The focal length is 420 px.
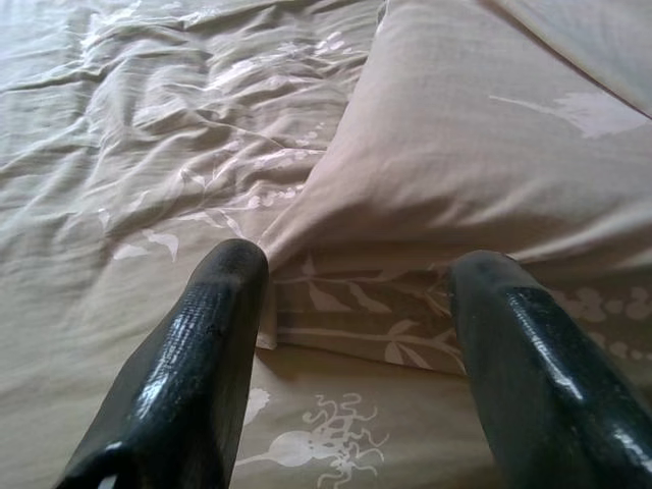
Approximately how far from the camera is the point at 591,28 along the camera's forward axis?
0.33 meters

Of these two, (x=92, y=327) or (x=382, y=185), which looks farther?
(x=92, y=327)

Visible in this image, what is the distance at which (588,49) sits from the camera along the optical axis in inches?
12.32

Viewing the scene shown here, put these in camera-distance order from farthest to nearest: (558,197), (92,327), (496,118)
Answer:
(92,327)
(496,118)
(558,197)

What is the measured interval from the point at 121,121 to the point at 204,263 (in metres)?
0.45

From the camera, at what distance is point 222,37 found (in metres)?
0.55

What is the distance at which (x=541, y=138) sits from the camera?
0.26m

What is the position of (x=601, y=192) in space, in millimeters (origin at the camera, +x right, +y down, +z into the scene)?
(156, -31, 236)

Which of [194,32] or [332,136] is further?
[194,32]

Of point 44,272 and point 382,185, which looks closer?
point 382,185

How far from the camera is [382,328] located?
29.9cm

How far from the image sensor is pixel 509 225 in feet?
0.78

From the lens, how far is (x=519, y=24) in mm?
349

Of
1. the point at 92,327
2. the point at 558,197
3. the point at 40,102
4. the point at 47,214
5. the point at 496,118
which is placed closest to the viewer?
the point at 558,197

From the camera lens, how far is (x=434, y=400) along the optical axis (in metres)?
0.28

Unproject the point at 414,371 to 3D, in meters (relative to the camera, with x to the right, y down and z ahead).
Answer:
(0.059, 0.089, 0.292)

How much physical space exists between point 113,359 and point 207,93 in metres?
0.32

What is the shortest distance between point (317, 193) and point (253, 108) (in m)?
0.25

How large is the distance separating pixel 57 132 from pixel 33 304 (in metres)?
0.22

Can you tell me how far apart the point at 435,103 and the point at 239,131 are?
0.23m

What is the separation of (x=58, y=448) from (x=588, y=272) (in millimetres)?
352

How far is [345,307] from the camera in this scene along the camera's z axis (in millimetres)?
309

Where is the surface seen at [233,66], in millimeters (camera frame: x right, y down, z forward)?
(-122, -225, 515)
